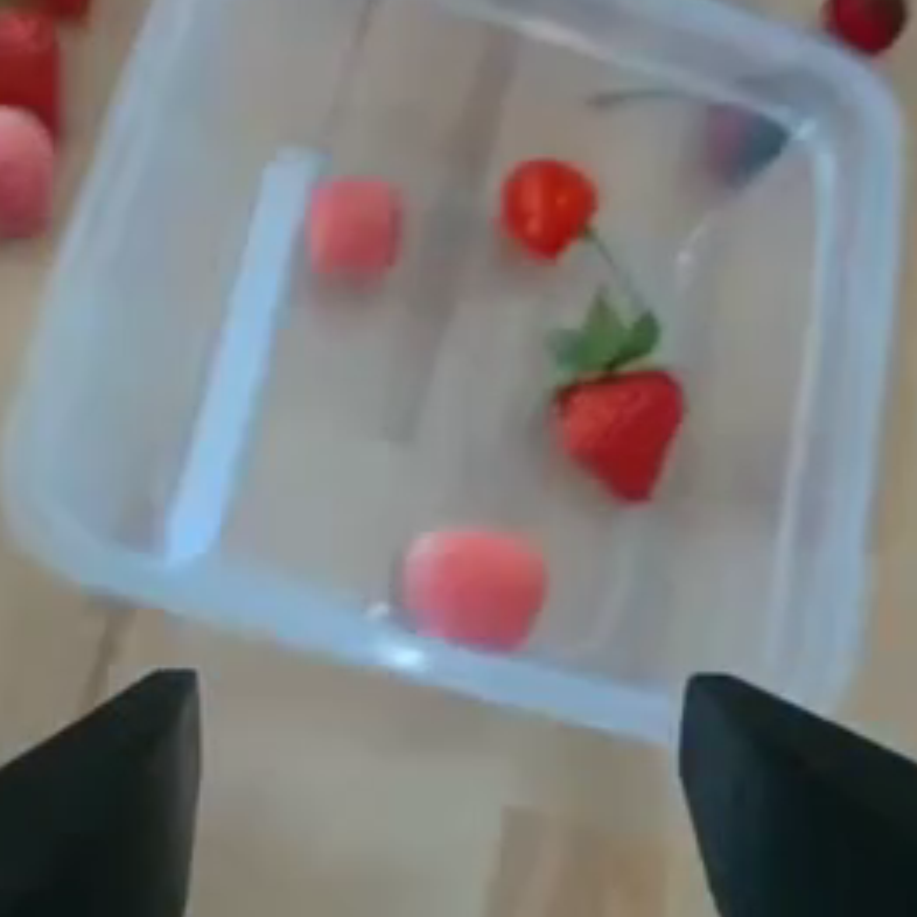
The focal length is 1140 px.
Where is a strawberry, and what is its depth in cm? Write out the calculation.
Location: (617, 404)
Edge pixels: (619, 316), (619, 498)
Size in pixels = 498 - 316 = 182 px
Actual size ≈ 4.5 cm
Depth = focal length * actual size / size in pixels = 1140 * 4.5 / 182 = 28.2 cm
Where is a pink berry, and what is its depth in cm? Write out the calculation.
Location: (477, 579)
Edge pixels: (404, 589), (544, 589)
Size in pixels = 544 - 404 = 140 px
Actual size ≈ 3.3 cm
Depth = focal length * actual size / size in pixels = 1140 * 3.3 / 140 = 26.9 cm
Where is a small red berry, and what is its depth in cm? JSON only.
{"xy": [866, 8], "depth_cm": 33.4}
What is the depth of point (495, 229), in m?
0.314
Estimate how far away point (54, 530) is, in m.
0.206
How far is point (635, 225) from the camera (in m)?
0.322
